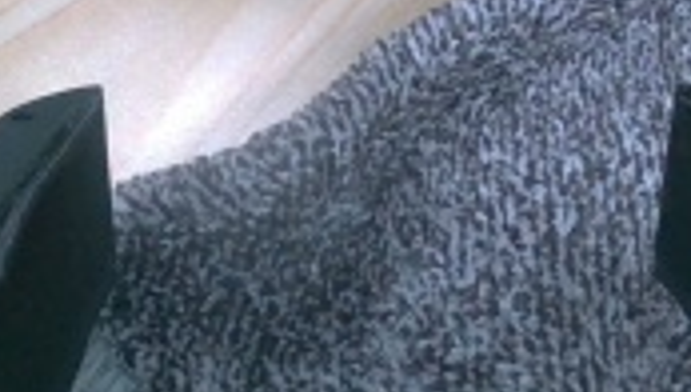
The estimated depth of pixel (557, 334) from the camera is 117 mm.
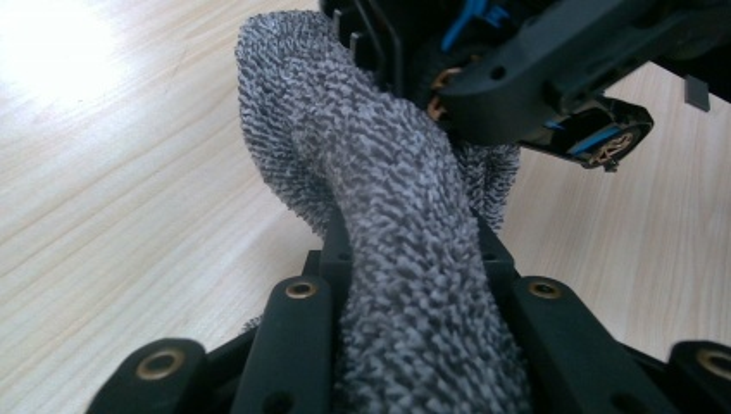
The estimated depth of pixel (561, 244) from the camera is 223 mm.
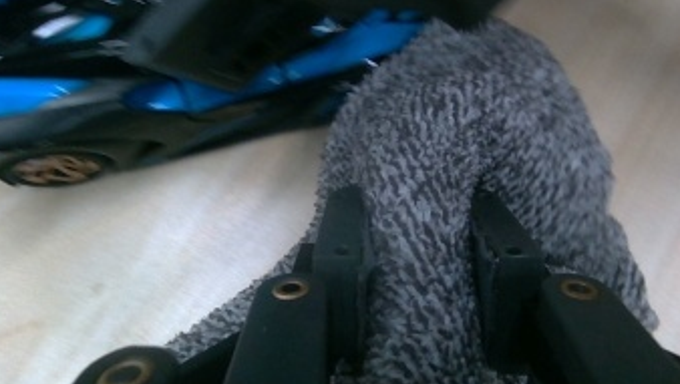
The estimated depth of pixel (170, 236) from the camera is 121 mm.
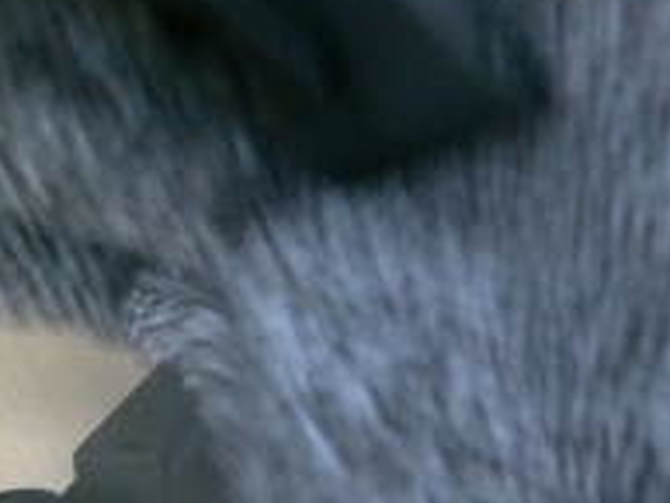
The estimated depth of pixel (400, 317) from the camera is 61 mm.
